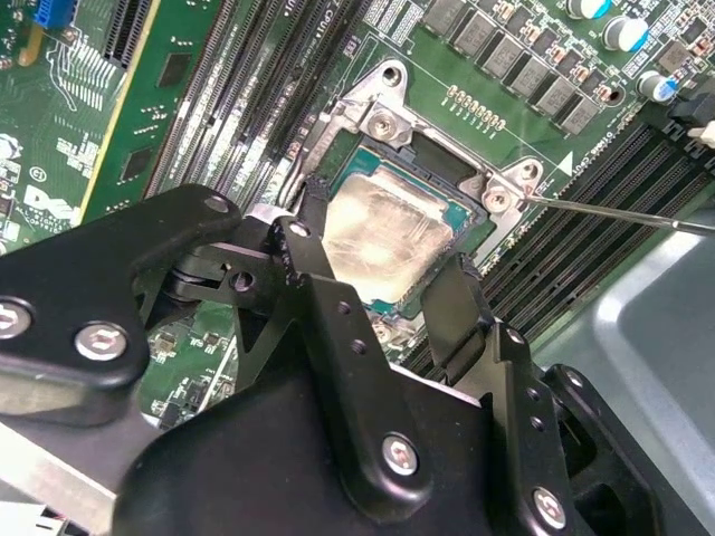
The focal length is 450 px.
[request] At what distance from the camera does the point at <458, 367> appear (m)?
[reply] ~0.119 m
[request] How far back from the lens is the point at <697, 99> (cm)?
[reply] ~12.2 cm
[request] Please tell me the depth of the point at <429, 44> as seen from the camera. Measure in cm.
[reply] ~12.6 cm
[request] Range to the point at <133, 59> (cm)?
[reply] ~9.7 cm
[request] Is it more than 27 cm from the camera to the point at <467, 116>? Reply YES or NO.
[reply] NO
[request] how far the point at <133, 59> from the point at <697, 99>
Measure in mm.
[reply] ~146 mm
